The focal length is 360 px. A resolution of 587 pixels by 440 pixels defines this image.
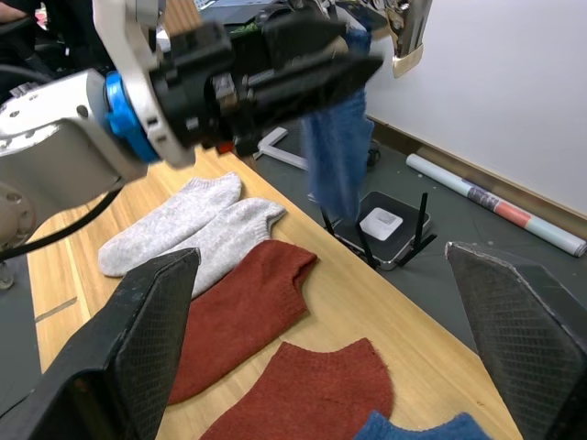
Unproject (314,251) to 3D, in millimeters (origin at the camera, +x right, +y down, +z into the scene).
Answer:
(20, 33, 353)

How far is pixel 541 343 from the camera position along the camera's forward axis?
0.216 ft

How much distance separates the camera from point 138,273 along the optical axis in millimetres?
79

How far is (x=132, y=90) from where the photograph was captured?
0.167 m

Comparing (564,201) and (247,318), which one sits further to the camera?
(564,201)

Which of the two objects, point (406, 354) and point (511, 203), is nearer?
point (406, 354)

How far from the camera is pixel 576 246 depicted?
0.993 m

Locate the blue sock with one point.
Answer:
[338, 148]

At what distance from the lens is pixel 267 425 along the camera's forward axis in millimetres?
252

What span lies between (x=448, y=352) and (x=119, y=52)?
0.273 metres

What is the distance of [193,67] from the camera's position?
170 millimetres

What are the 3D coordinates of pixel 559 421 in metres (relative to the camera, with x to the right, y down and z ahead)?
(0.047, 0.036, 0.062)

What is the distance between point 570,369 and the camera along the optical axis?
6.0 centimetres

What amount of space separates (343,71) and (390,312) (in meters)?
0.199

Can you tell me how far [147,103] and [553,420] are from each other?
0.182 meters

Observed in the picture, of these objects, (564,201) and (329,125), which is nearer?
(329,125)

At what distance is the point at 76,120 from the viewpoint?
0.549ft

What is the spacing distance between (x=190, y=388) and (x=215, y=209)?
202 millimetres
